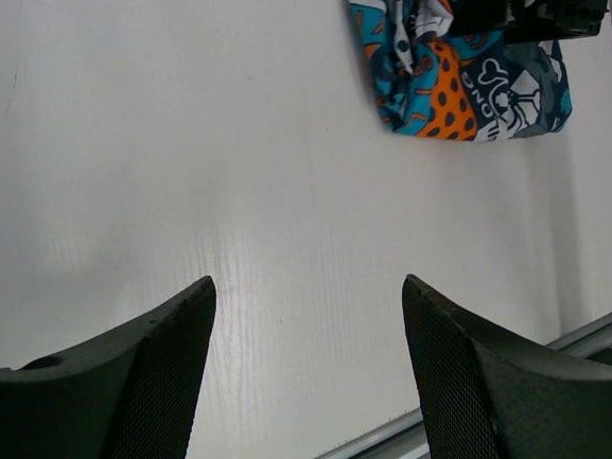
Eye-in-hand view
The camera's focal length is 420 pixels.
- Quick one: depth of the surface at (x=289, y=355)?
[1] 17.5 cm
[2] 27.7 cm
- [2]
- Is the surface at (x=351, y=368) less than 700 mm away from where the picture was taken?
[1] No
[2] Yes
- [2]
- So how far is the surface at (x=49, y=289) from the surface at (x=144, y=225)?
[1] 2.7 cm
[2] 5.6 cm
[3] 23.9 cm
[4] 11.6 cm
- [2]
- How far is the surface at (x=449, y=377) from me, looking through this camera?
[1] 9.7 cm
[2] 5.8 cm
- [1]
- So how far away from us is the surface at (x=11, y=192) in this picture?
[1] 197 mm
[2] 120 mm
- [1]
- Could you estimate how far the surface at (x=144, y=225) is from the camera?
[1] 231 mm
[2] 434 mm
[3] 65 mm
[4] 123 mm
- [1]
